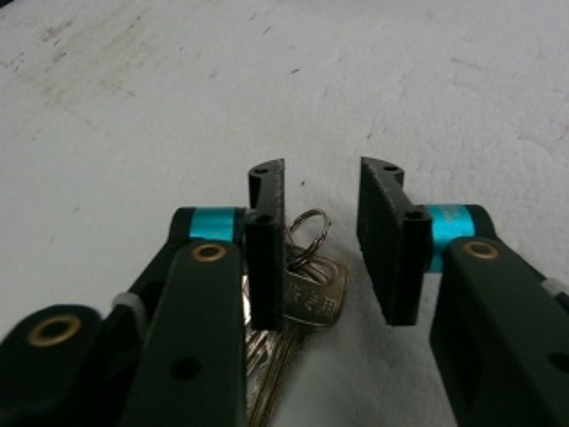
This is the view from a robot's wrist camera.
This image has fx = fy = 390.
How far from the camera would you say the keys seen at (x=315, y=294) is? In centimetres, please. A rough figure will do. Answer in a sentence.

The estimated depth of the keys seen at (x=315, y=294) from the camera is 10 cm.

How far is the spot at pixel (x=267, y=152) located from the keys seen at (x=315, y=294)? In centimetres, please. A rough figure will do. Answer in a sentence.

The distance from the spot at pixel (x=267, y=152) to the keys seen at (x=315, y=294) is 6 cm.

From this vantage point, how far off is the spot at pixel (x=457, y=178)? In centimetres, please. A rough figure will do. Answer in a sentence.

From the look of it, the spot at pixel (x=457, y=178) is 11 cm from the camera.

